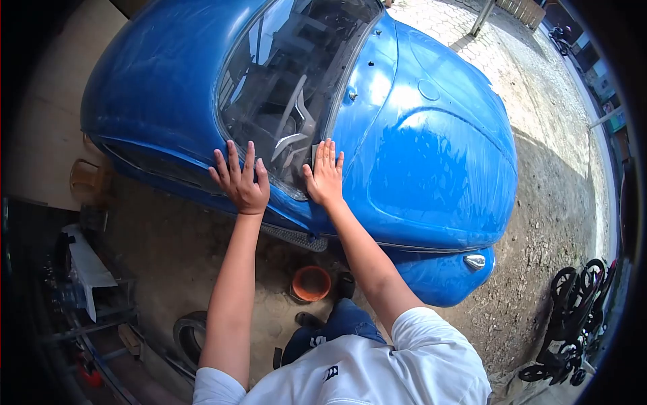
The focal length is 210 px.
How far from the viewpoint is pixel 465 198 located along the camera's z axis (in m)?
0.603

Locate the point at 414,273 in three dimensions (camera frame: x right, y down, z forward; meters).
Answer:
(0.386, 0.263, 0.772)

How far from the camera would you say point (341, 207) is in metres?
0.525

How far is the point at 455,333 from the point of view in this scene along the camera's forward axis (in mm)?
217

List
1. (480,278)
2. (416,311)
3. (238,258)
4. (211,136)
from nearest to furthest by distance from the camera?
(416,311)
(211,136)
(238,258)
(480,278)

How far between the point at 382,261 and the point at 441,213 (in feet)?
1.095

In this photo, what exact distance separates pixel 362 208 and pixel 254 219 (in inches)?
12.61

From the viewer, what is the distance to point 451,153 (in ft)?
1.924

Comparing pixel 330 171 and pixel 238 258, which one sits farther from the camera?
pixel 330 171

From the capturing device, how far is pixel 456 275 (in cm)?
71.8

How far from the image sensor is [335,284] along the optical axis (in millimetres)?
1406

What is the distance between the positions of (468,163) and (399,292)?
555 mm

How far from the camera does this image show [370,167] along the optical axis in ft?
1.926

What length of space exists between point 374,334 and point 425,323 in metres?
0.351

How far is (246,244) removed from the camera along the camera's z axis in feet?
1.280

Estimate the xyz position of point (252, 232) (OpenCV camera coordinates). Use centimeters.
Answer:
(-14.3, 4.4, 40.9)

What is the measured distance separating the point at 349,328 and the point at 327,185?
18.41 inches

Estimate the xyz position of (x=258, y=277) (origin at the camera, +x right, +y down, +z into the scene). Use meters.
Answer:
(-0.485, 0.517, 1.487)

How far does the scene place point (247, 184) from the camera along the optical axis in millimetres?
385

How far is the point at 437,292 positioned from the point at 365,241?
0.560m

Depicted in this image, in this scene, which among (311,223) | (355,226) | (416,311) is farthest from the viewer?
(311,223)

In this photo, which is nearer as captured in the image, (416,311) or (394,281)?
(416,311)

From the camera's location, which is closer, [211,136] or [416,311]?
[416,311]
